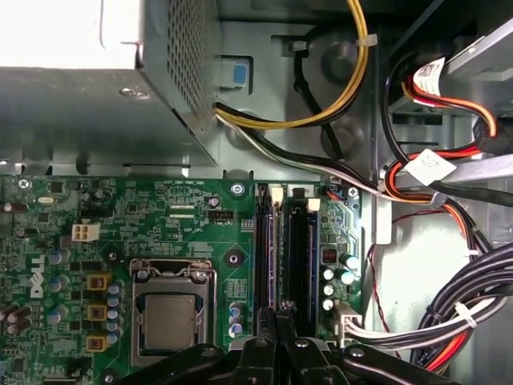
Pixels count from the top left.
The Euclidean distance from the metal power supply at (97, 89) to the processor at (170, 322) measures 157 mm.
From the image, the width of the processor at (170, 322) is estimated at 31 mm.
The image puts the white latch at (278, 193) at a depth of 184 mm.
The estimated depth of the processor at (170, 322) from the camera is 190 mm.
